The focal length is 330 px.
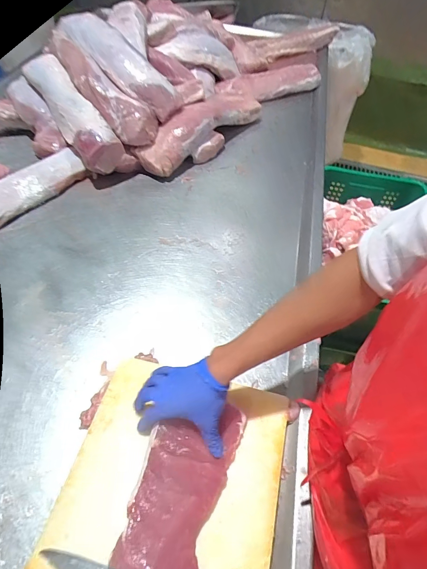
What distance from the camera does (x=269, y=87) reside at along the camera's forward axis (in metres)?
1.308

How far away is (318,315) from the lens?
16.26 inches

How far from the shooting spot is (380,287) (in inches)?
14.67

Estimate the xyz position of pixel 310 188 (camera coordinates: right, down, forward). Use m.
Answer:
(0.276, -0.271, 0.938)

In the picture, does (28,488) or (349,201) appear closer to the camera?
(28,488)

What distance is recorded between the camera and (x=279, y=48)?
1616mm

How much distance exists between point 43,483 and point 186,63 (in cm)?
126.6

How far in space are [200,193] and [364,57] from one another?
171.4cm

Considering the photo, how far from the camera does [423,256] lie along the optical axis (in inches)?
12.51

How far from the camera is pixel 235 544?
17.26 inches

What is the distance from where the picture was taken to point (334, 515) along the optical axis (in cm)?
37.7

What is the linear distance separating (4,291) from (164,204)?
430 mm

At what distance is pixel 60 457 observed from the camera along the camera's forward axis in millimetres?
528

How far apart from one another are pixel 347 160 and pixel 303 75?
1406mm

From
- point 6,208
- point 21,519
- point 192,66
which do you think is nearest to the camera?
point 21,519

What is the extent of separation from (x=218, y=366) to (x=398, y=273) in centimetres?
24.8

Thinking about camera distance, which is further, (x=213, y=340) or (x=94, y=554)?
(x=213, y=340)

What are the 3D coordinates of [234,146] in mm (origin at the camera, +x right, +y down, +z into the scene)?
(66, -442, 1061)

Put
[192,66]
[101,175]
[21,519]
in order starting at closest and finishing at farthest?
[21,519], [101,175], [192,66]

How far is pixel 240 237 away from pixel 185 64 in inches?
29.44

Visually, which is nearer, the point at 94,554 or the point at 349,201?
the point at 94,554

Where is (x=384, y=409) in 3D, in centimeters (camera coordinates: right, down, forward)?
(13.5, 9.8, 26.0)

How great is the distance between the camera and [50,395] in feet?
1.911
